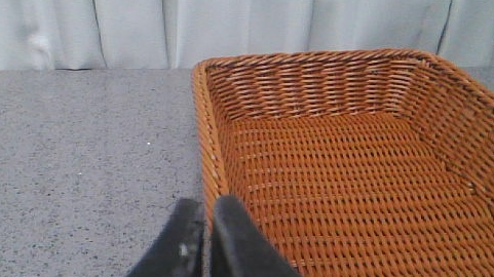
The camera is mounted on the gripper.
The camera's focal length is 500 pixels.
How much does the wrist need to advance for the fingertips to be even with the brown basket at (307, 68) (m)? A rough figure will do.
~0.39 metres
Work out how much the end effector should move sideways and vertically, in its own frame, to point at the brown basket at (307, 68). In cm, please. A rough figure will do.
11 centimetres right, 6 centimetres down
